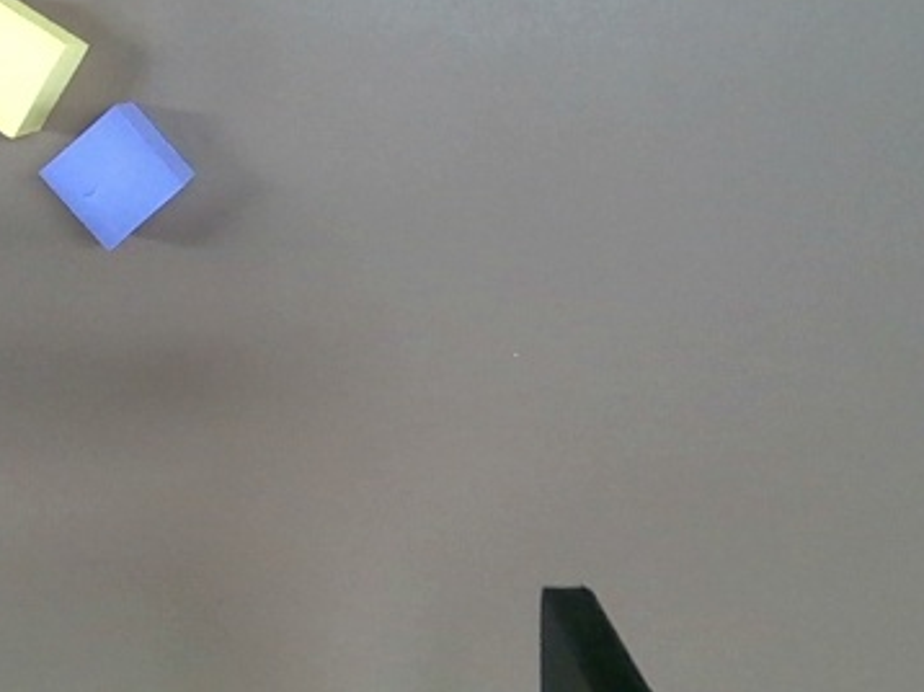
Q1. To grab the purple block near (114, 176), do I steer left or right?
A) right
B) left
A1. B)

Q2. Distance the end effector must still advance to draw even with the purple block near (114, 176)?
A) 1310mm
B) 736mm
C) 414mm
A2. C)

